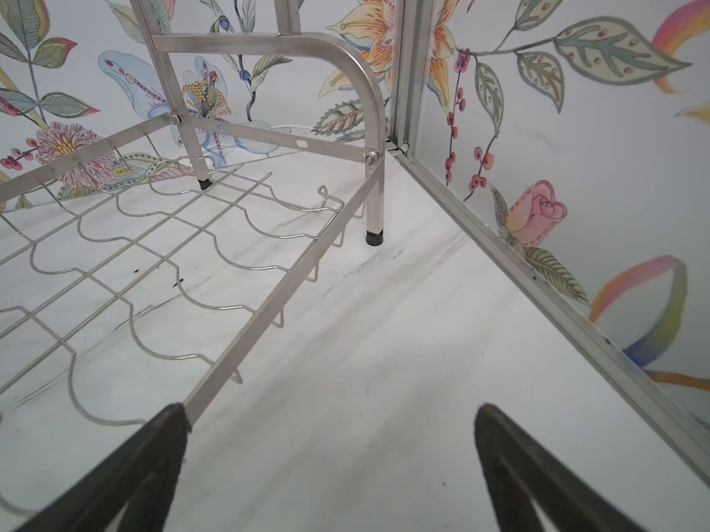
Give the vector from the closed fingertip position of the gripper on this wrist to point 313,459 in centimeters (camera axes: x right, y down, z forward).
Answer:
(-1.3, 5.2, 6.9)

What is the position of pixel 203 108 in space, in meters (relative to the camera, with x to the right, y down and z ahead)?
(-0.213, -0.208, 0.390)

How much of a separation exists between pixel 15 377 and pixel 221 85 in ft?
1.199

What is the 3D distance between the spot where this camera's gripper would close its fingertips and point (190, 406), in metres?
0.047

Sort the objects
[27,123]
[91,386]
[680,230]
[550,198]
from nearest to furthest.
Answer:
[91,386] < [680,230] < [550,198] < [27,123]

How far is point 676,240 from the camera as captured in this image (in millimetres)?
215

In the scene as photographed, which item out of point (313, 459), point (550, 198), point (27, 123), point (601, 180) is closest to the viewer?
point (313, 459)

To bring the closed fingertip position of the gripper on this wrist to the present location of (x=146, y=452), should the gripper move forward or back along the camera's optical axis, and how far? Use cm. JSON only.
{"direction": "back", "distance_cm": 2.3}

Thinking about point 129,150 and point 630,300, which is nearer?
point 630,300

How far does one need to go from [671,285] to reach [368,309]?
20.3cm

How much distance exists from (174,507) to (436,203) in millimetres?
307

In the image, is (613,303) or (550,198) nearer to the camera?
(613,303)

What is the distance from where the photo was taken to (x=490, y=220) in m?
0.370

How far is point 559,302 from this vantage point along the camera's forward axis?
0.293 metres

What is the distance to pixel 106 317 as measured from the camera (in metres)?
0.224

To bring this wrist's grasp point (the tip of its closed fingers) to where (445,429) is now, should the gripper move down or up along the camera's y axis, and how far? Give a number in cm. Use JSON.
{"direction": "down", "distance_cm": 3.9}

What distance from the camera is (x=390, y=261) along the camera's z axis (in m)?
0.266

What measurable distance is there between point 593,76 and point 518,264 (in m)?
0.159

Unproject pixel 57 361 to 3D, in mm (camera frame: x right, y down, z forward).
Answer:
(-217, 65, 199)

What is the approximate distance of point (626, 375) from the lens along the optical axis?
0.786 ft

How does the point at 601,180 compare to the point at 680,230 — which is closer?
the point at 680,230

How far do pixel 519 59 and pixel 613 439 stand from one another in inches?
11.19

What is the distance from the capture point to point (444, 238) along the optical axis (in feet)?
0.938

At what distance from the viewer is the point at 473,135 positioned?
14.20 inches

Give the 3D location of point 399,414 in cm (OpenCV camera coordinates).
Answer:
(2.5, 8.1, 18.2)

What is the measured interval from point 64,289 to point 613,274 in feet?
1.509

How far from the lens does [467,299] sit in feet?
0.783
